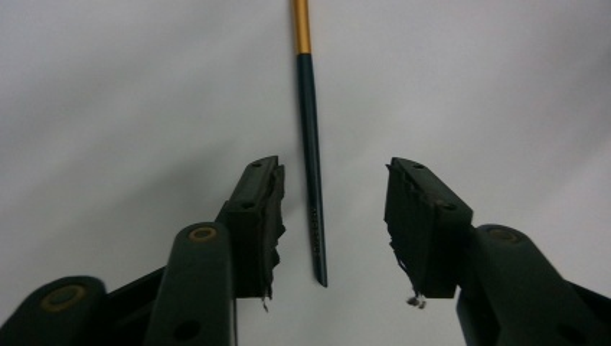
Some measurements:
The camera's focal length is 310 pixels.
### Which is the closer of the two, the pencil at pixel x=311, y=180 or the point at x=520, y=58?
The pencil at pixel x=311, y=180.

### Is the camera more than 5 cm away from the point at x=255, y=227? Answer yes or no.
Yes

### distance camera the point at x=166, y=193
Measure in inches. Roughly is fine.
Close to 5 in.

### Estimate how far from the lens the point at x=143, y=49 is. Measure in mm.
About 138 mm from the camera.

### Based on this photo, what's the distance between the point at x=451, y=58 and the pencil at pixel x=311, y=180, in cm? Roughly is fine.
My estimate is 10 cm.

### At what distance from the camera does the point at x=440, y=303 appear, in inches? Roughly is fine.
Approximately 6 in.

